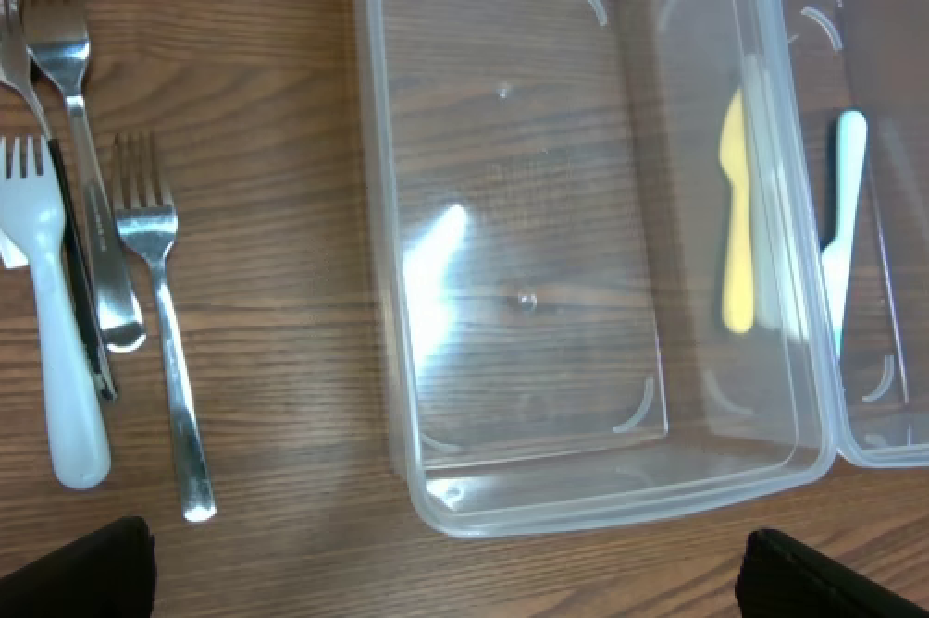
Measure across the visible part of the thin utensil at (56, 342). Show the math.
Physical size ≈ 15.7 cm
Opposite edges: (16, 141), (86, 487)
Size in pixels = √((86 − 16)² + (487 − 141)²) = 353 px
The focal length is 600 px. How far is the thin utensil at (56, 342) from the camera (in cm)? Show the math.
Distance = focal length × physical size / size in pixels = 600 × 15.7 / 353 = 26.7 cm
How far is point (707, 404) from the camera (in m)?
0.35
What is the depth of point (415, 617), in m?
0.29
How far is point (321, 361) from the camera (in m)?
0.29
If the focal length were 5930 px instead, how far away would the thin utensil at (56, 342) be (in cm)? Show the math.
Distance = focal length × physical size / size in pixels = 5930 × 15.7 / 353 = 263.7 cm
